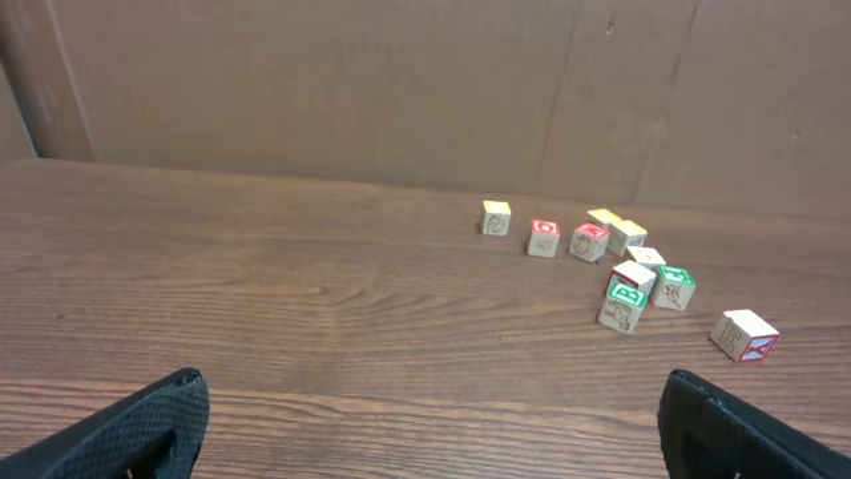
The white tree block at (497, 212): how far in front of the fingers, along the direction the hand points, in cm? 38.8 centimeters
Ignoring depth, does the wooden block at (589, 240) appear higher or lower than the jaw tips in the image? higher
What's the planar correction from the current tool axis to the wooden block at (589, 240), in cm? 17.6 centimeters to the right / 13.2 centimeters down
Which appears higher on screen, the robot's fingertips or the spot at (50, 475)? the robot's fingertips
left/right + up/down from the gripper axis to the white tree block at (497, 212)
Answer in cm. 8.1 centimeters to the right / 11.6 centimeters down
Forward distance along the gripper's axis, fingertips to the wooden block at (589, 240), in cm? 34.9 centimeters
